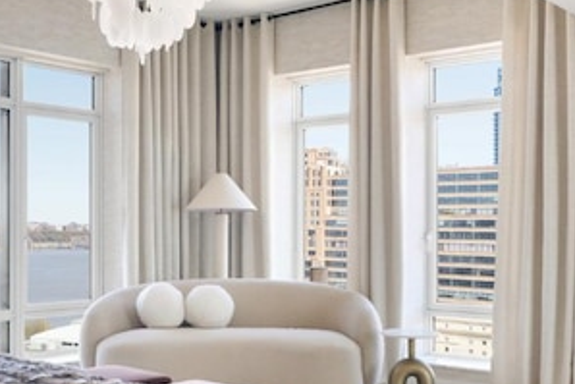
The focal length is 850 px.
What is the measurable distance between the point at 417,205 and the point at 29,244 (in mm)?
2779

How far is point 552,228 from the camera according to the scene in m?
5.12

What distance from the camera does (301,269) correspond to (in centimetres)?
694

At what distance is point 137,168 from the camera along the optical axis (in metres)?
6.43

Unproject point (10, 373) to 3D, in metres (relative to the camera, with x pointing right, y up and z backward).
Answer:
(-1.15, -0.76, -3.54)

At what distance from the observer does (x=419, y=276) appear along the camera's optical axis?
6.13 meters

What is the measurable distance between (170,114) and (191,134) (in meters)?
0.32

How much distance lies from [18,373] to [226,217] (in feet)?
10.7

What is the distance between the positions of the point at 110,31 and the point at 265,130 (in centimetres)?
288

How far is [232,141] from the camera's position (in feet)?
22.9

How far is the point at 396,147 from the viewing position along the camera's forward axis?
19.5 ft

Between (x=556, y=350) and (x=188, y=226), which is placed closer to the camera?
(x=556, y=350)

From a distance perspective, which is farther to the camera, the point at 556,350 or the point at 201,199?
the point at 201,199

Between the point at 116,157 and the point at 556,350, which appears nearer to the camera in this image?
the point at 556,350

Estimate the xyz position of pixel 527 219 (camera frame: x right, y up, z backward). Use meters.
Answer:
(1.49, -0.17, -5.23)

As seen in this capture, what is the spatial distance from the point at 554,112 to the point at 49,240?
11.8ft

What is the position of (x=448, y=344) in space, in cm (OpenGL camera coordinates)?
(115, -109, -602)

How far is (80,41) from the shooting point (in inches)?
243

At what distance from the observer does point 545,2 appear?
527 cm

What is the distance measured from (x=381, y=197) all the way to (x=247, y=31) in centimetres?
189

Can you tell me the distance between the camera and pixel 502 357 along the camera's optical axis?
5330mm
